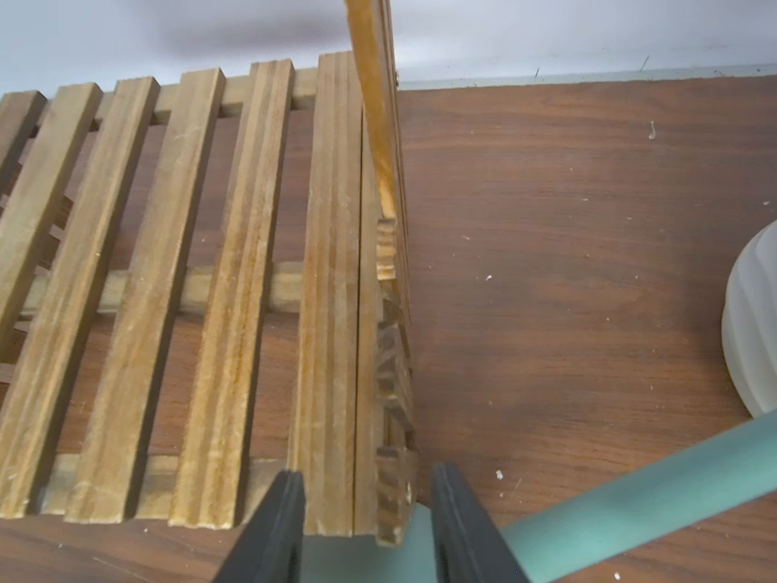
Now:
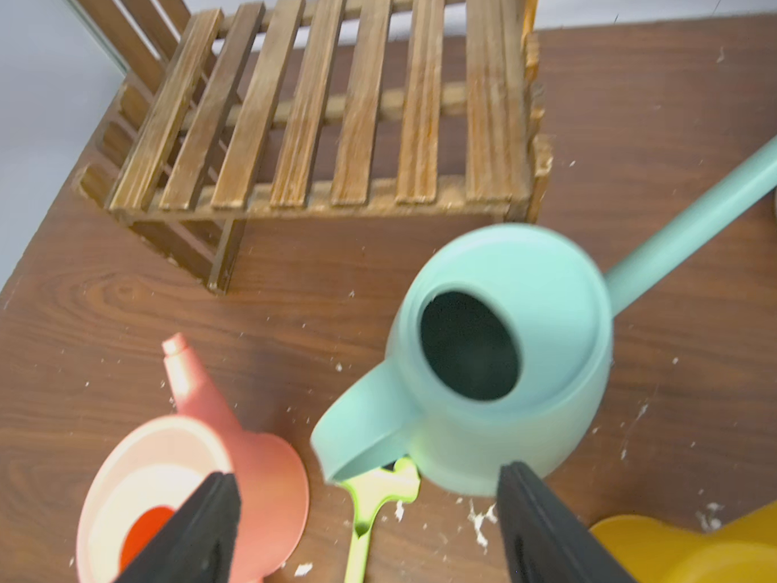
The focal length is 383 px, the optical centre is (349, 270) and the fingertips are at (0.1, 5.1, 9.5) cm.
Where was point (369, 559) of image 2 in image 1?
out of view
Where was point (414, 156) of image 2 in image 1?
[209, 428]
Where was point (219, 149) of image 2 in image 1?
out of view
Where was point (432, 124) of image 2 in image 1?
[243, 359]
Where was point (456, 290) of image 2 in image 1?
out of view
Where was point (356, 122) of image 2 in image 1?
[131, 343]
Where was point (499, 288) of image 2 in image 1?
out of view
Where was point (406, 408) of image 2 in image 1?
out of view
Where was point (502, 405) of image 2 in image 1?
out of view
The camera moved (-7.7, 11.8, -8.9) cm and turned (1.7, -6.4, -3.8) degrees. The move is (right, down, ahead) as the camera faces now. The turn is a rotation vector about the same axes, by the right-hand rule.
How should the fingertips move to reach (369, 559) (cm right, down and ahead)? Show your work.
Match in image 1: out of view, so can't triangulate
Depth ≈ 28.3 cm
Right of the camera ≈ 1.4 cm
Down from the camera ≈ 20.0 cm
Offset = (right, down, depth) − fingertips = (1.4, 20.0, 28.3) − (0.1, 5.1, 9.5) = (1.3, 14.9, 18.8) cm
Would closing now pinch that exact spot? no
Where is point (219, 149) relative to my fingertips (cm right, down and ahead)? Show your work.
Match in image 1: out of view, so can't triangulate
Depth ≈ 29.5 cm
Right of the camera ≈ -10.1 cm
Down from the camera ≈ -8.7 cm
Offset = (right, down, depth) − fingertips = (-10.1, -8.7, 29.5) − (0.1, 5.1, 9.5) = (-10.2, -13.8, 20.0) cm
Would closing now pinch that exact spot? no
